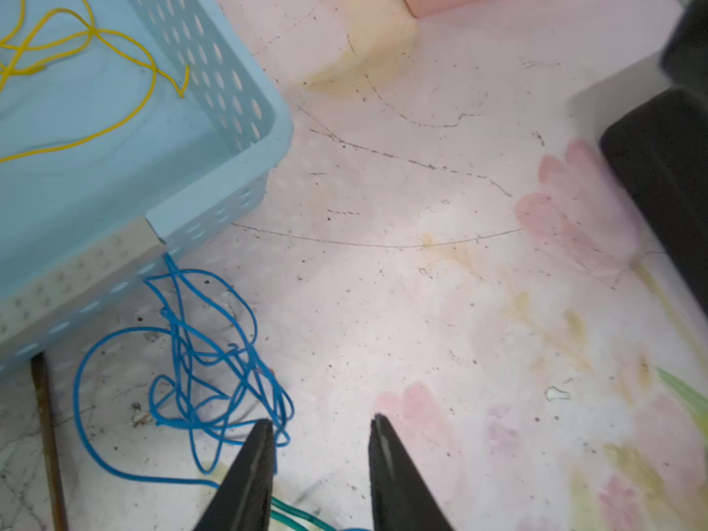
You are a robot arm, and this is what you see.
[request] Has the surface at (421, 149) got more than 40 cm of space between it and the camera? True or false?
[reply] false
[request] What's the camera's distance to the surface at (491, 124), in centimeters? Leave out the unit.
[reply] 26.0
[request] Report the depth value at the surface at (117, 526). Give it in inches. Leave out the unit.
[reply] 6.0
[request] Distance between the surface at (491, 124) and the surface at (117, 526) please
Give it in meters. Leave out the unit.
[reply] 0.327
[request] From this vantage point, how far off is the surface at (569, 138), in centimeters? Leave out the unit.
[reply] 27.8
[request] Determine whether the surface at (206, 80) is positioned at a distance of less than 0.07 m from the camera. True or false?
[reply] false
